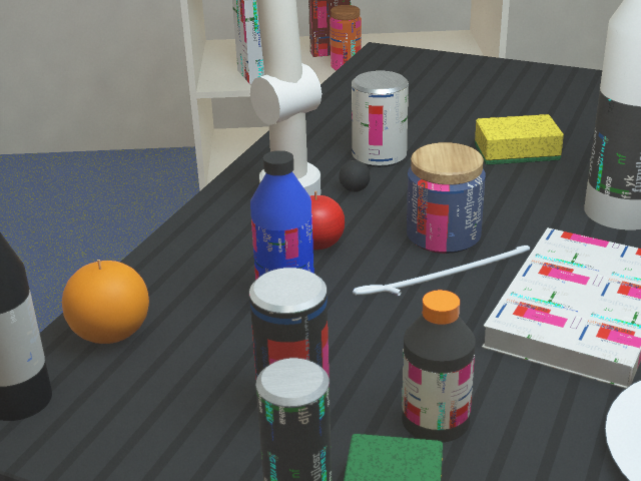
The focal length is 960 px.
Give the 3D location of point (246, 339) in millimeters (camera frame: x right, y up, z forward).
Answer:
(-74, -99, 957)

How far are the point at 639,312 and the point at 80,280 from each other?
1.782 feet

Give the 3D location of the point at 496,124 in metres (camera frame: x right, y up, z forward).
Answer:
(0.236, 0.156, 1.289)

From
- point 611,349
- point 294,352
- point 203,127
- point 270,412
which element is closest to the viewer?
point 270,412

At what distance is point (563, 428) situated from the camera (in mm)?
835

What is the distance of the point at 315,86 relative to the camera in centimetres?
113.0

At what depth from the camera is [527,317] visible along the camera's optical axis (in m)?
0.93

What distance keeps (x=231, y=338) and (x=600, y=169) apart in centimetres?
47.2

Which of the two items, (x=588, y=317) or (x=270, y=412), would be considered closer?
(x=270, y=412)

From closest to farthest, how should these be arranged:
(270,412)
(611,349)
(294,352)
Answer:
(270,412), (294,352), (611,349)

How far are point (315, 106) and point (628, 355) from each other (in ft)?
1.56

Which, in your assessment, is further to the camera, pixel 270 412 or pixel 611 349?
pixel 611 349

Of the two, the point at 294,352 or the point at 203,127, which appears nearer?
the point at 294,352

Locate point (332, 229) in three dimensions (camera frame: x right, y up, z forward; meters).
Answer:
(0.013, 0.012, 1.069)

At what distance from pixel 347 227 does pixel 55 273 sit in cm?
171.0

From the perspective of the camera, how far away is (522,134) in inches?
49.61

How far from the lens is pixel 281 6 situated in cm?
107.1

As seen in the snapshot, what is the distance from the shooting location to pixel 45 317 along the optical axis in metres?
2.48

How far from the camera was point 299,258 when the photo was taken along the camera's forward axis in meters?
0.97

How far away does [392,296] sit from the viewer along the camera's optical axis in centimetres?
101.6

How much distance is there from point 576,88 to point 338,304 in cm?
68.5

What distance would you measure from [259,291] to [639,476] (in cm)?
34.2

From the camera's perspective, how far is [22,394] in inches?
33.51
